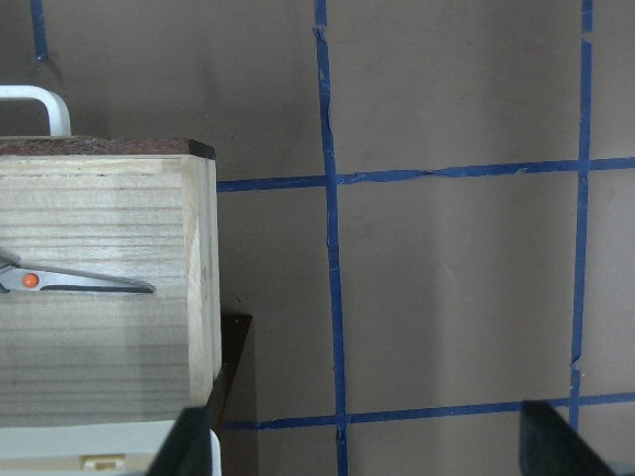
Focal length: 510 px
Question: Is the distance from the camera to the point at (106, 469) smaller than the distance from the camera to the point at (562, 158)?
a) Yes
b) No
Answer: a

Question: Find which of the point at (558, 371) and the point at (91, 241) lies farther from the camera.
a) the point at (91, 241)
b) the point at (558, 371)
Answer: b

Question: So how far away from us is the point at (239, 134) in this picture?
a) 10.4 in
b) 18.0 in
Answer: b

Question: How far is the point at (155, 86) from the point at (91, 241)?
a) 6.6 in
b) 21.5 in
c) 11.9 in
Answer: a

